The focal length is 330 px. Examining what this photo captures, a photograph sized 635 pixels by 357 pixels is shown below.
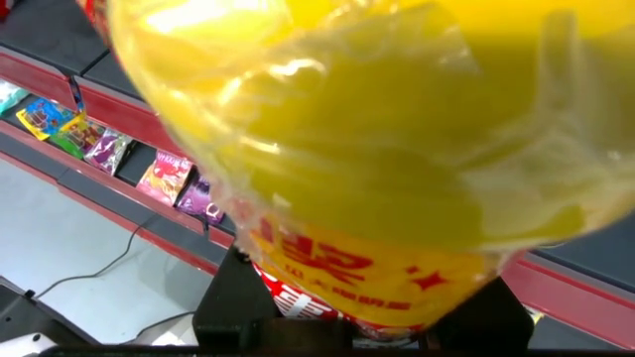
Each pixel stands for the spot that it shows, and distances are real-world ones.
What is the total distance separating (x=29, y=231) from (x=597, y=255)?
1698 millimetres

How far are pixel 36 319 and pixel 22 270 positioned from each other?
1.139 m

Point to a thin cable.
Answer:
(99, 272)

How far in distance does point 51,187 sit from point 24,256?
279 millimetres

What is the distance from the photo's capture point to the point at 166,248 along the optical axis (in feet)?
3.806

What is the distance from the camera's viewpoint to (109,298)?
3.786 ft

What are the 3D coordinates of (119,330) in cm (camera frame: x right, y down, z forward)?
(-66.4, 50.9, 111.0)

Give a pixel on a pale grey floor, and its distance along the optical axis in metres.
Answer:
(68, 247), 1.247 metres

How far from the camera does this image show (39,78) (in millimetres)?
375

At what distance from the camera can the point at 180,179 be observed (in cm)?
74.4

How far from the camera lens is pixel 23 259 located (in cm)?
124.2

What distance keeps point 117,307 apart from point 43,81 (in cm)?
101.8

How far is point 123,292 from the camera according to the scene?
115.9 centimetres

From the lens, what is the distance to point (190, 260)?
3.739 feet

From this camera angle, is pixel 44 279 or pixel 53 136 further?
pixel 44 279

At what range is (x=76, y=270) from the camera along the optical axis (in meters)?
1.210

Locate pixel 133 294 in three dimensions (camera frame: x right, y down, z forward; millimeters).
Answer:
(-641, 400, 1153)

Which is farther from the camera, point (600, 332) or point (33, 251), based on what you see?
point (33, 251)

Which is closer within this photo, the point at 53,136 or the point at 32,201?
the point at 53,136
